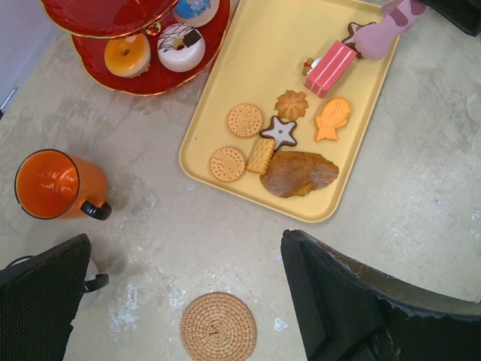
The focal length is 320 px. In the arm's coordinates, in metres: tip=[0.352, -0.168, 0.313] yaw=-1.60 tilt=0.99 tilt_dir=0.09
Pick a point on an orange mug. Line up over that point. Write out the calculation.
Orange mug: pixel (60, 180)
Going straight down, the gripper lands at: (238, 235)
Error right in the image: about -0.247 m
Error up in the image: about 0.074 m
Image right, in the arm's axes = (cos(yaw), sin(yaw)) = (cos(-1.60), sin(-1.60)) = (-0.029, -1.000)
Image up, in the arm's axes = (-sin(yaw), cos(yaw)) = (1.000, -0.029)
Move = error right * image right + error up * image up = -0.247 * (-0.029, -1.000) + 0.074 * (1.000, -0.029) = (0.081, 0.245) m
Goal = tip + move = (0.352, -0.168) + (0.081, 0.245) = (0.433, 0.077) m
Distance to move = sqrt(0.081^2 + 0.245^2) = 0.258 m
Lined up before moving (within 0.02 m)? 0.258 >= 0.02, so no
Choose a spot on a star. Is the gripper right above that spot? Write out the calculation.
Star: pixel (279, 131)
Going straight down, the gripper lands at: (238, 235)
Error right in the image: about 0.056 m
Error up in the image: about 0.139 m
Image right, in the arm's axes = (cos(yaw), sin(yaw)) = (cos(-1.60), sin(-1.60)) = (-0.029, -1.000)
Image up, in the arm's axes = (-sin(yaw), cos(yaw)) = (1.000, -0.029)
Move = error right * image right + error up * image up = 0.056 * (-0.029, -1.000) + 0.139 * (1.000, -0.029) = (0.137, -0.060) m
Goal = tip + move = (0.352, -0.168) + (0.137, -0.060) = (0.489, -0.228) m
Distance to move = sqrt(0.137^2 + (-0.060)^2) = 0.150 m
Lined up (within 0.02 m)? 0.150 >= 0.02, so no
